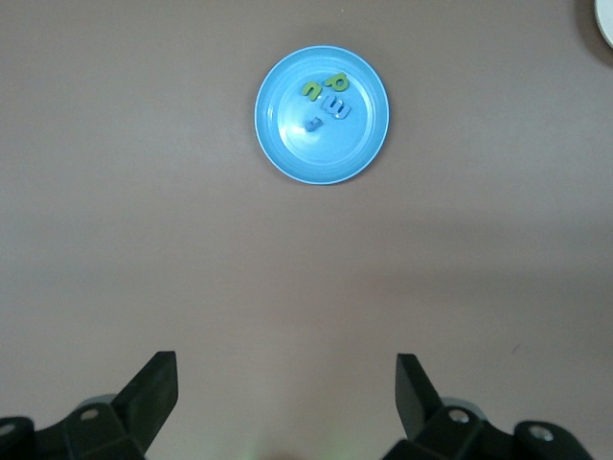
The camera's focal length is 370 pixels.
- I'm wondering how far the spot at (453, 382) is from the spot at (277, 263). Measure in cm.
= 36.2
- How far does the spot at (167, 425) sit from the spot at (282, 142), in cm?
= 55.2
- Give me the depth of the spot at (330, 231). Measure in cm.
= 60.0
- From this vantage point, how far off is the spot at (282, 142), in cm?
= 57.2
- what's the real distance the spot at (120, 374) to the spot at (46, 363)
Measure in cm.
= 14.0
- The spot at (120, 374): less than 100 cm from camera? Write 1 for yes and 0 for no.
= 1
